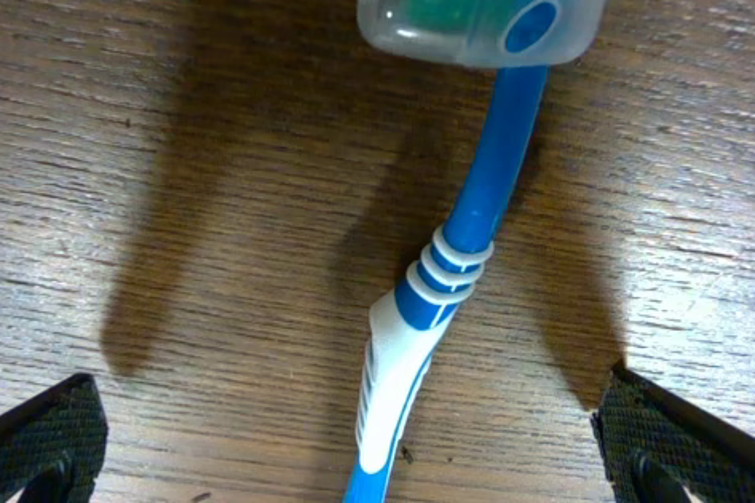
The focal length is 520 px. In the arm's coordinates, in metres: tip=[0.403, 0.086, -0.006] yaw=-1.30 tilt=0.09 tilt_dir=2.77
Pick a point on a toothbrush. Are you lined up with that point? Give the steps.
Toothbrush: at (484, 8)
Spot straight below the gripper: (351, 400)
Gap right in the image ~ 0.014 m
Gap up in the image ~ 0.069 m
Image right, in the arm's axes = (cos(yaw), sin(yaw)) = (cos(-1.30), sin(-1.30)) = (0.267, -0.964)
Image up, in the arm's axes = (-sin(yaw), cos(yaw)) = (0.964, 0.267)
Move = gap right * image right + gap up * image up = 0.014 * (0.267, -0.964) + 0.069 * (0.964, 0.267) = (0.070, 0.005) m
Target = tip + move = (0.403, 0.086) + (0.070, 0.005) = (0.473, 0.091) m
Length of the move = sqrt(0.070**2 + 0.005**2) = 0.070 m
Lined up (within 0.02 m)? 0.070 >= 0.02, so no
